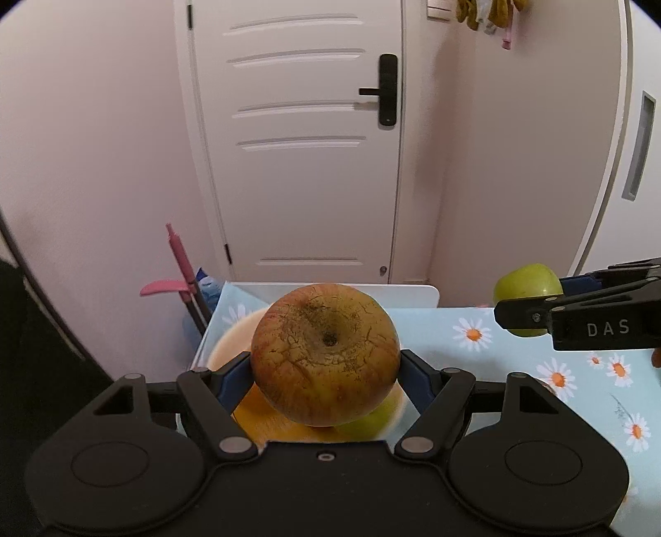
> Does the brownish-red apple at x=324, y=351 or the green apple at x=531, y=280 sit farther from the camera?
It would be the green apple.
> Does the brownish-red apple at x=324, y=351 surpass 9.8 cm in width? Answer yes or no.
No
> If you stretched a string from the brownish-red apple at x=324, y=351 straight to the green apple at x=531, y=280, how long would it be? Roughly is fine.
Estimated: 14 cm.
